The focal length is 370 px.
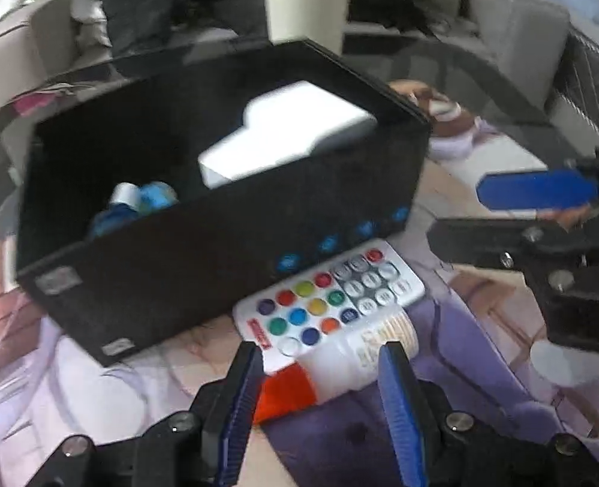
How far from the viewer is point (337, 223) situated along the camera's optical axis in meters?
0.162

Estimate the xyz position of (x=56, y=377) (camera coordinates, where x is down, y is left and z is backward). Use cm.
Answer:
(6.4, 12.0, -14.3)

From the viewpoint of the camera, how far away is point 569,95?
75.7 cm

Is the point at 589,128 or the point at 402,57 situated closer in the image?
the point at 402,57

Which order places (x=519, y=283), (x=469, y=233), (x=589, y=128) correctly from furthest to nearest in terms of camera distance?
(x=589, y=128)
(x=519, y=283)
(x=469, y=233)

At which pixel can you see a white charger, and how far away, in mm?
[287, 134], 145 mm

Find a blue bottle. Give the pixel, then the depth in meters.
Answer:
[132,202], 0.173 meters

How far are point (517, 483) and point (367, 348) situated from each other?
8.2 centimetres

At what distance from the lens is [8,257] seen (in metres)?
0.190

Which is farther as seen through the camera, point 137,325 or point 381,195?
point 381,195

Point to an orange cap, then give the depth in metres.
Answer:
(286, 394), 0.127 metres

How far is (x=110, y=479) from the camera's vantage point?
0.062m

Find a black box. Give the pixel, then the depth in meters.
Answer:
[227, 241], 0.135 meters

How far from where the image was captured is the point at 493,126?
0.923 feet

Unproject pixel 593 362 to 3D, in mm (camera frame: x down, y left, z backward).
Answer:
(62, -155, -141)

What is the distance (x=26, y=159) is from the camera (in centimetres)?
13.5

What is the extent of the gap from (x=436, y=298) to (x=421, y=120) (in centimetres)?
8.5

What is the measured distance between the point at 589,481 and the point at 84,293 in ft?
0.502

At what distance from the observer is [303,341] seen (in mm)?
151

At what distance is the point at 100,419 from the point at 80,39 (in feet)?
2.980

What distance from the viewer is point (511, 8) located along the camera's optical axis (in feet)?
1.905
